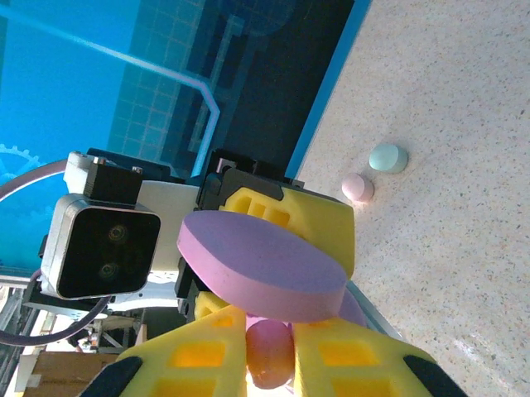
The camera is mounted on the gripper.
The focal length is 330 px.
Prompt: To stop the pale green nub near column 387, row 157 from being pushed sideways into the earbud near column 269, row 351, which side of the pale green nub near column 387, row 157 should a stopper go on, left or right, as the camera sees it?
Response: left

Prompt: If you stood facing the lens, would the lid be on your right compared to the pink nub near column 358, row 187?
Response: yes

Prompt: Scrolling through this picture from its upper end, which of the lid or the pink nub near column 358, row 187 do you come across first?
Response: the pink nub

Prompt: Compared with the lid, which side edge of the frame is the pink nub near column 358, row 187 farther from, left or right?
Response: left

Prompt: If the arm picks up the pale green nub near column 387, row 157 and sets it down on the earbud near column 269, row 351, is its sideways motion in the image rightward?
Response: no

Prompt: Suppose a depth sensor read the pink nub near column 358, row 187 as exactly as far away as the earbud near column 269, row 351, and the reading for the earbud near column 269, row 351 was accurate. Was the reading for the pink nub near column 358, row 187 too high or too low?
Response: too low

